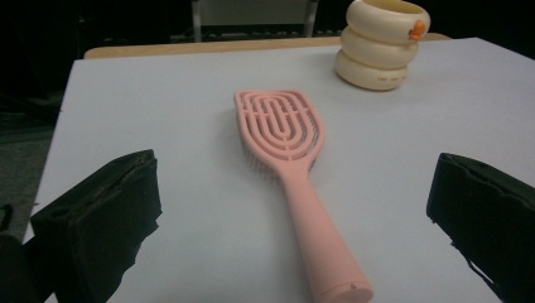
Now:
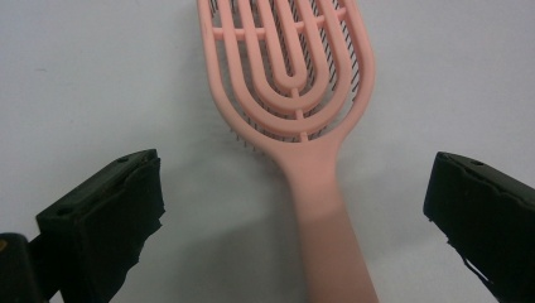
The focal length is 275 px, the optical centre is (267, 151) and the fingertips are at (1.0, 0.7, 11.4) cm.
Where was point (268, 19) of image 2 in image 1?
[270, 110]
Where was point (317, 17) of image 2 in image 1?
[294, 111]
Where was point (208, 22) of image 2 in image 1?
[241, 107]
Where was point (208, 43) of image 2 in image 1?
[241, 115]
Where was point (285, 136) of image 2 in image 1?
[280, 157]
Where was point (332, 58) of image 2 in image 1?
[303, 127]
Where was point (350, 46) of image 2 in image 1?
[311, 123]
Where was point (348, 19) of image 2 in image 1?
[310, 112]
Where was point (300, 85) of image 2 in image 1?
[287, 136]
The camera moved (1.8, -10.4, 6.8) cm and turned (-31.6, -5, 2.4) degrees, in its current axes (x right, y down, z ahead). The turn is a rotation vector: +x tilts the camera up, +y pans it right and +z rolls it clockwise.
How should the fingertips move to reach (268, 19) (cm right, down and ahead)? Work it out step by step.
Same point in image 1: (270, 110)
Lens distortion: small
Corrected for the turn = (270, 110) rotated by (31.6, 5, -2.4) degrees = (293, -82)
Parallax in y = -82 − 19 = -101 px
Pixels from centre = -82 − 151 = -233 px
Depth = (focal length × move down − pixels from centre × move ahead) ÷ parallax = (275 × (-10.4) − (-233) × 6.8) ÷ (-101) = (-2860 − (-1584.4)) ÷ (-101) = -1275.6 ÷ (-101) = 12.6 cm
Right of the camera = (x − centre x) × depth ÷ focal length = (268 − 267) × 12.6 ÷ 275 = 0.0 cm
Down from the camera = (y − centre y) × depth ÷ focal length = (19 − 151) × 12.6 ÷ 275 = -6.0 cm
Offset = (right, down, depth) − fingertips = (0.0, -6.0, 12.6) − (1.0, 0.7, 11.4) = (-1.0, -6.7, 1.2) cm
Between the fingers? no
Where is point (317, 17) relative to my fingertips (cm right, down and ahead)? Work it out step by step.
Same point in image 1: (294, 111)
Lens distortion: small
Corrected for the turn = (294, 111) rotated by (31.6, 5, -2.4) degrees = (325, -83)
Parallax in y = -83 − 17 = -100 px
Pixels from centre = -83 − 151 = -234 px
Depth = (focal length × move down − pixels from centre × move ahead) ÷ parallax = (275 × (-10.4) − (-234) × 6.8) ÷ (-100) = (-2860 − (-1591.2)) ÷ (-100) = -1268.8 ÷ (-100) = 12.7 cm
Right of the camera = (x − centre x) × depth ÷ focal length = (317 − 267) × 12.7 ÷ 275 = 2.3 cm
Down from the camera = (y − centre y) × depth ÷ focal length = (17 − 151) × 12.7 ÷ 275 = -6.2 cm
Offset = (right, down, depth) − fingertips = (2.3, -6.2, 12.7) − (1.0, 0.7, 11.4) = (1.3, -6.9, 1.3) cm
Between the fingers? no
